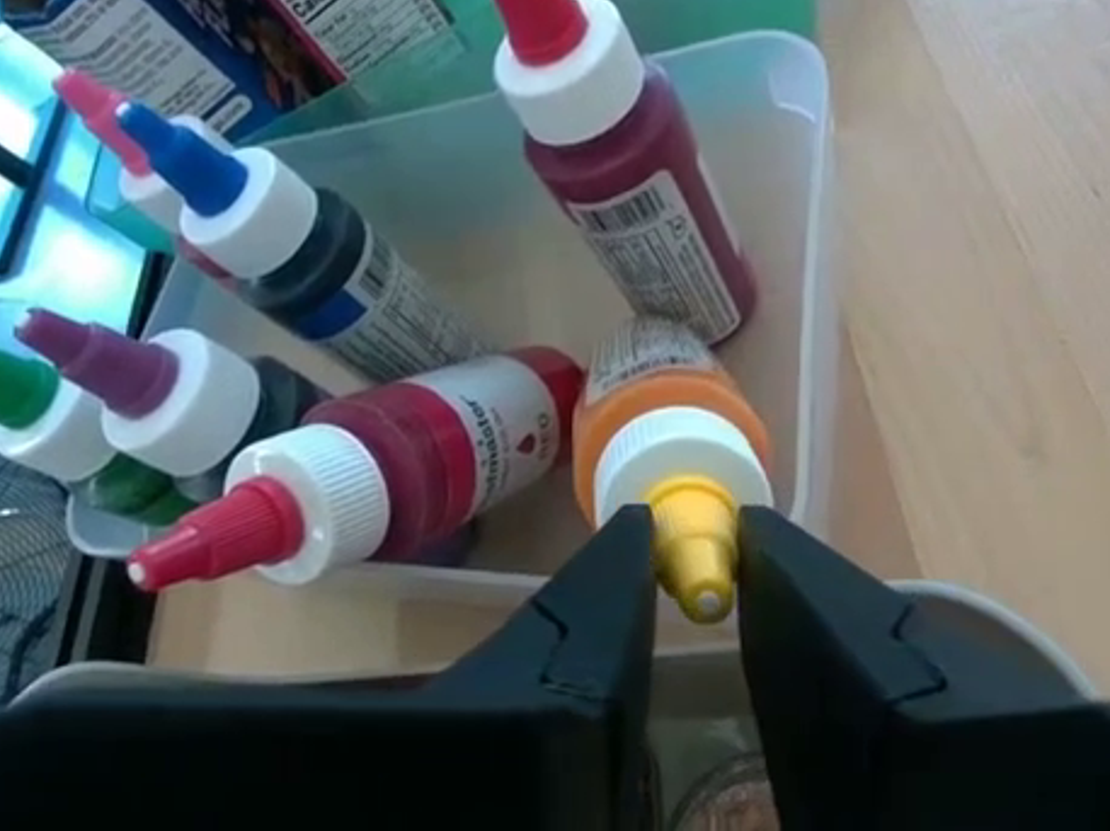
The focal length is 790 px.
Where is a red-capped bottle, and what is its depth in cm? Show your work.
Location: (614, 156)
Endpoints: (542, 178), (683, 115)
Apparent size = √((683 - 542)² + (178 - 115)²) = 154 px
Actual size ≈ 3.1 cm
Distance from the camera = focal length · actual size / apparent size = 790 · 3.1 / 154 = 15.9 cm
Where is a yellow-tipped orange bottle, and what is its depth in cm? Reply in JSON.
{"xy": [672, 451], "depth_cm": 11.4}
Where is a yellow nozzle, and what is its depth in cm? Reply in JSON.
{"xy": [689, 500], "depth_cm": 10.8}
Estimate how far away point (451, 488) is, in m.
0.16
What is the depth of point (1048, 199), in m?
0.20
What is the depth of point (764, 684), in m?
0.09
